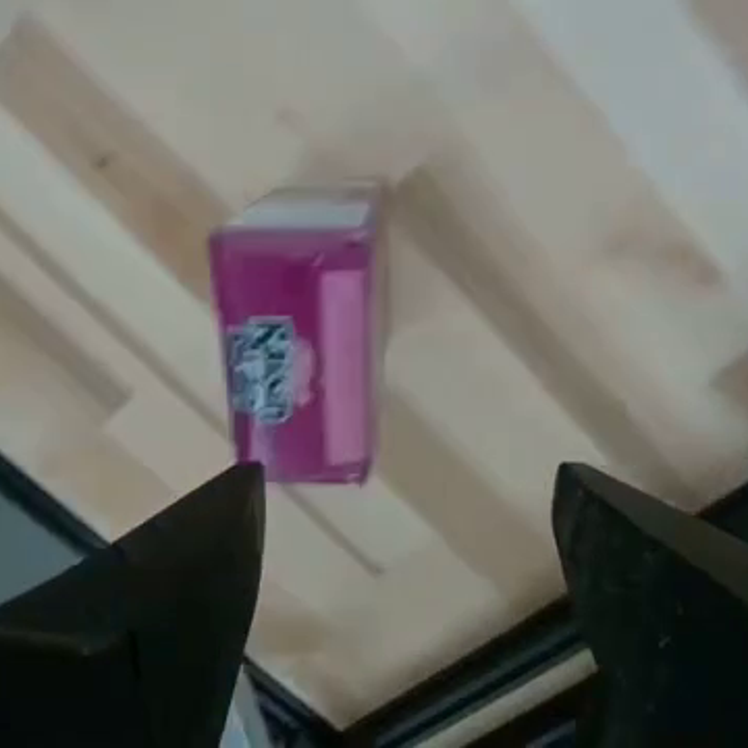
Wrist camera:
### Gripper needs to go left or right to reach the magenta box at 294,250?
left

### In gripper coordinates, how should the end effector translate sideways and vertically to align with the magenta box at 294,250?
left 1.0 inches, up 1.0 inches

